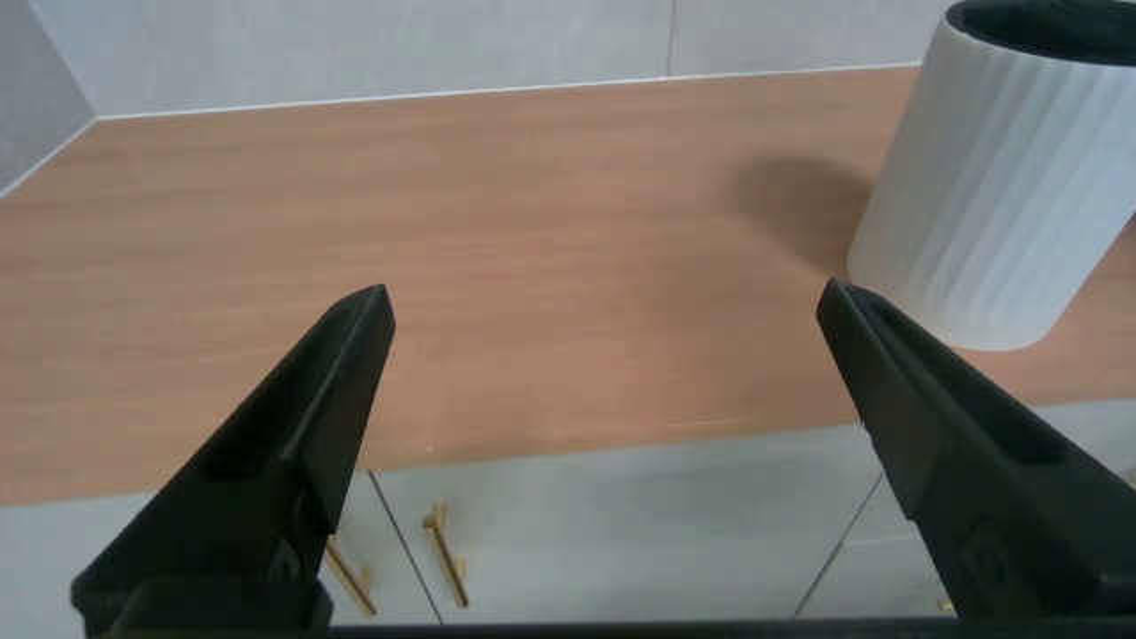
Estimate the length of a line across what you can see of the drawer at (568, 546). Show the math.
Real size: about 39.9 cm
Edge pixels: (415, 562), (850, 519)
Size in the image = sqrt((850 - 415)^2 + (562 - 519)^2) = 437 px
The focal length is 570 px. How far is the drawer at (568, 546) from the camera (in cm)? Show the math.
Depth = focal length * real size / size in the image = 570 * 39.9 / 437 = 52.0 cm
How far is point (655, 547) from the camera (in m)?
0.52
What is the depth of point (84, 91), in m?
0.74
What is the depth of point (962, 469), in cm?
8.4
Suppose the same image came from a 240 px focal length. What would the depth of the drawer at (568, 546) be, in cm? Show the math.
Depth = focal length * real size / size in the image = 240 * 39.9 / 437 = 21.9 cm
